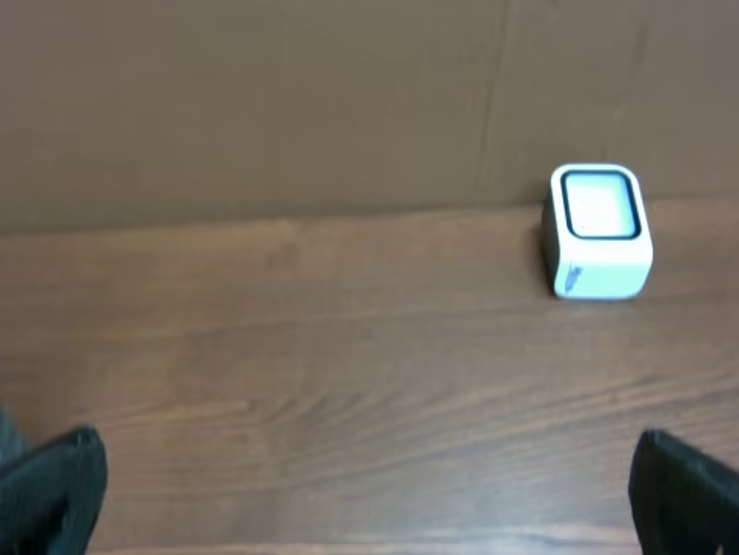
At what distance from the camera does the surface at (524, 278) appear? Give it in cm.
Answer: 54.5 cm
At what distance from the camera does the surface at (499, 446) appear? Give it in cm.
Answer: 41.4 cm
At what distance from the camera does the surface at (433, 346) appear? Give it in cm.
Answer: 48.6 cm
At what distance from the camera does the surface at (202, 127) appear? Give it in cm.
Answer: 53.9 cm
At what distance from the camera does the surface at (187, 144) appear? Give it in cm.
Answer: 55.2 cm
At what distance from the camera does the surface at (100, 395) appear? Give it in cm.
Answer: 45.7 cm
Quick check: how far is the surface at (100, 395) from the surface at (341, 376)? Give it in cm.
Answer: 22.3 cm
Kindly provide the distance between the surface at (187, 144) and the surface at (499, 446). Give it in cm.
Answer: 44.5 cm
